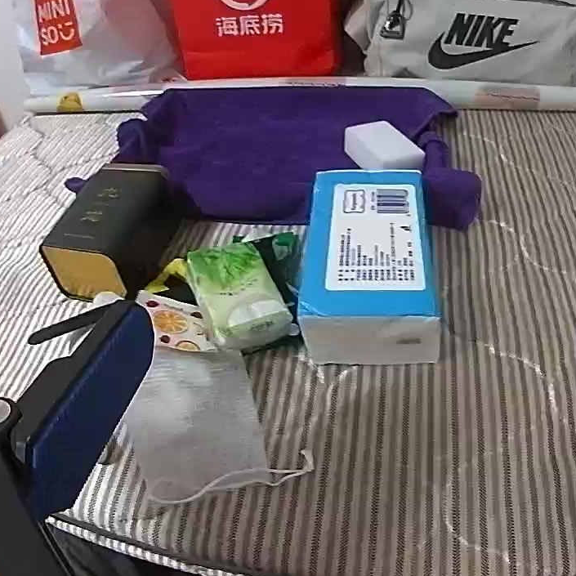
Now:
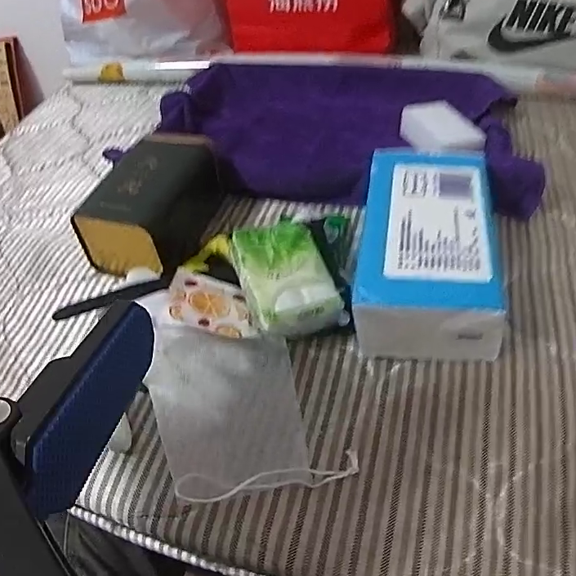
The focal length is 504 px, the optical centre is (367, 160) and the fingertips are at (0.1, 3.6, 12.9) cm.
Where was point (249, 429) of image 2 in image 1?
[213, 435]
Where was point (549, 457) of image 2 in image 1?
[491, 450]
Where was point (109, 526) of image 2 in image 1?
[93, 536]
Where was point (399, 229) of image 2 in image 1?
[339, 244]
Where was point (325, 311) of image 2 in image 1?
[275, 324]
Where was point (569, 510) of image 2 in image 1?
[514, 499]
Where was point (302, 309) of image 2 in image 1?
[254, 323]
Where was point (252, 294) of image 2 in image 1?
[207, 311]
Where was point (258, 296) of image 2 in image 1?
[213, 313]
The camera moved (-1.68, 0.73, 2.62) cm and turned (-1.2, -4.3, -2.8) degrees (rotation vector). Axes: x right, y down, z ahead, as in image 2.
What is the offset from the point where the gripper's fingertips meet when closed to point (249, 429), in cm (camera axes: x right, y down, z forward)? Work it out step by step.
Match in image 1: (213, 435)
Lens distortion: too large to triangulate
Depth ≈ 26.4 cm
Right of the camera ≈ -7.0 cm
Down from the camera ≈ 16.1 cm
Offset = (right, down, depth) - fingertips = (-7.0, 16.1, 26.4) - (0.1, 3.6, 12.9) = (-7.1, 12.5, 13.5) cm
Between the fingers? no
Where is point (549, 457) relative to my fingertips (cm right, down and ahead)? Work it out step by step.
Match in image 1: (491, 450)
Lens distortion: too large to triangulate
Depth ≈ 24.2 cm
Right of the camera ≈ 10.5 cm
Down from the camera ≈ 17.2 cm
Offset = (right, down, depth) - fingertips = (10.5, 17.2, 24.2) - (0.1, 3.6, 12.9) = (10.4, 13.6, 11.3) cm
Between the fingers? no
